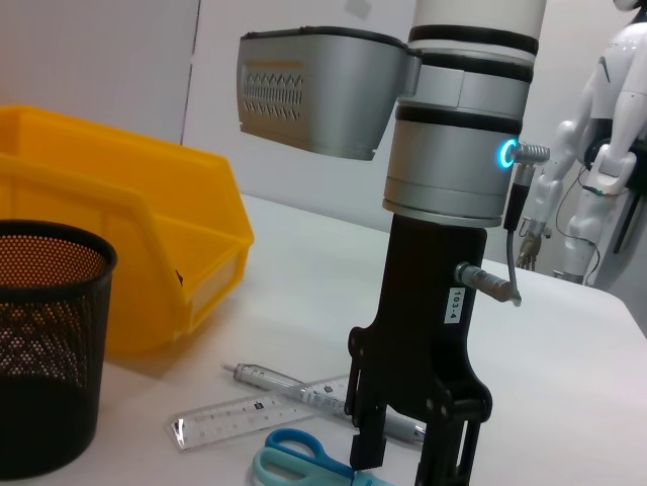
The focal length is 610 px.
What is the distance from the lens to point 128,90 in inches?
30.48

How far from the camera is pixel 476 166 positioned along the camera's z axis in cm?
24.9

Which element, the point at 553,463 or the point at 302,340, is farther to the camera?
the point at 302,340

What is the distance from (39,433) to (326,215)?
56.8 centimetres

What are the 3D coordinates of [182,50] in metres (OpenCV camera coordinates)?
(-0.169, -0.247, 0.784)

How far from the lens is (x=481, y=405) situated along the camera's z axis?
0.268 meters

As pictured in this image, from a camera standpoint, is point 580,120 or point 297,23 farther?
point 580,120

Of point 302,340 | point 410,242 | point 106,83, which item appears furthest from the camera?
point 106,83

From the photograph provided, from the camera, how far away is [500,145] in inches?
9.85

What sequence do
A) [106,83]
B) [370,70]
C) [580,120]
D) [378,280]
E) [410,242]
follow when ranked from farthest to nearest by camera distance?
[580,120]
[106,83]
[378,280]
[410,242]
[370,70]

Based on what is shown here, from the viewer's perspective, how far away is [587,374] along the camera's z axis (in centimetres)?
53.8

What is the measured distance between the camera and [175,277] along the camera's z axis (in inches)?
14.88

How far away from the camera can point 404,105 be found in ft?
0.843

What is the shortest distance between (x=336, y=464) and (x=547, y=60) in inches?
83.76

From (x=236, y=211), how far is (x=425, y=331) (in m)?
0.257

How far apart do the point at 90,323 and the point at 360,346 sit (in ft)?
0.431

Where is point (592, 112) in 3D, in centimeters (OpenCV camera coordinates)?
(85.8, -41.1, 192.9)

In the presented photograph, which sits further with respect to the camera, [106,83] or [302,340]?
[106,83]

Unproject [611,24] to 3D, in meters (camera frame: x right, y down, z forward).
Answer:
(0.983, -0.737, 2.073)

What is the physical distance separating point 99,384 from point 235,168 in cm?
53.7

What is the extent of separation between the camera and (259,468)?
33.1 cm

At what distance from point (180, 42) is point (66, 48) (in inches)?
5.44

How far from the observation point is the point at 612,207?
1705 millimetres
